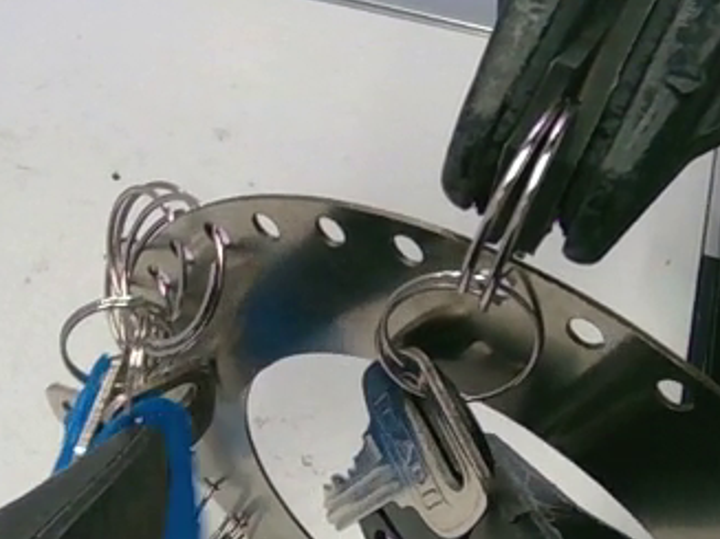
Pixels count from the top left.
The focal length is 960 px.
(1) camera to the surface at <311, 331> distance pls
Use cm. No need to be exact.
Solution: 17
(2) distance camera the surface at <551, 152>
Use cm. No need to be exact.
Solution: 10
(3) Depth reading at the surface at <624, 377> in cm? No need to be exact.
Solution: 17
